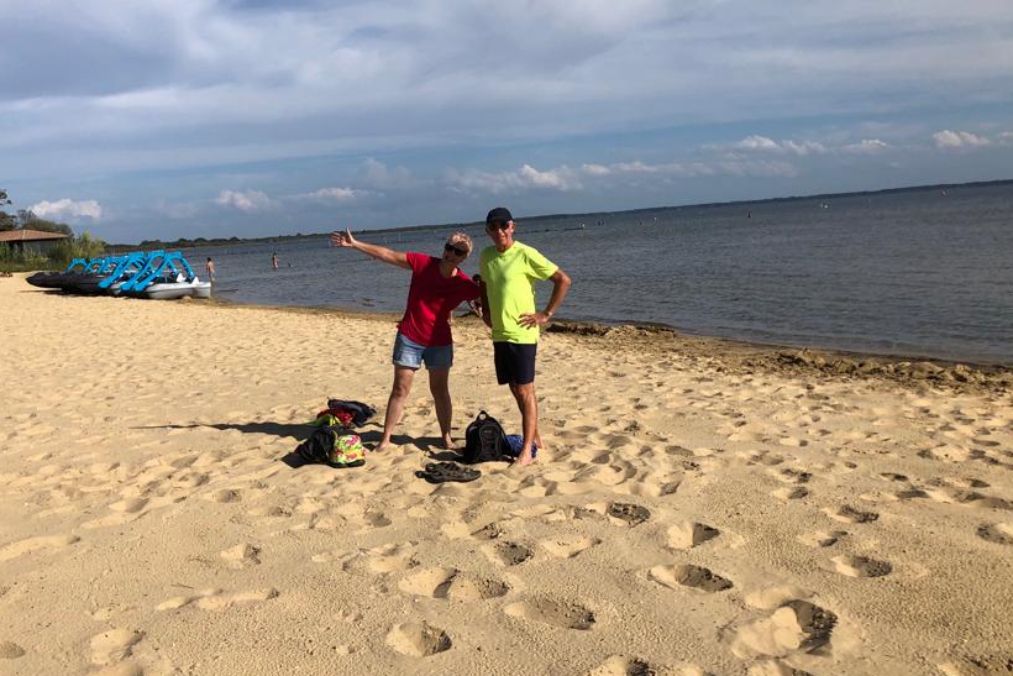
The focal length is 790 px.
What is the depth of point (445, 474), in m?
4.85
